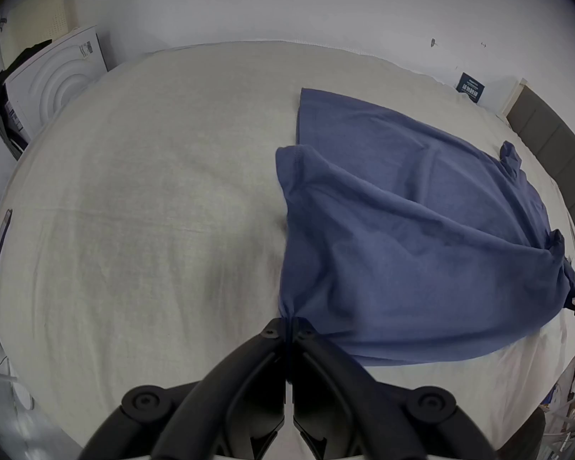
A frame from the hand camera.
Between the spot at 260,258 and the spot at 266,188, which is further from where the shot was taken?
the spot at 266,188
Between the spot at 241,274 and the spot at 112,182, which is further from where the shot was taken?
the spot at 112,182
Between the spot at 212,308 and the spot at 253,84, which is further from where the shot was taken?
the spot at 253,84
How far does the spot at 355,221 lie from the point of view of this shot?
17.5 cm
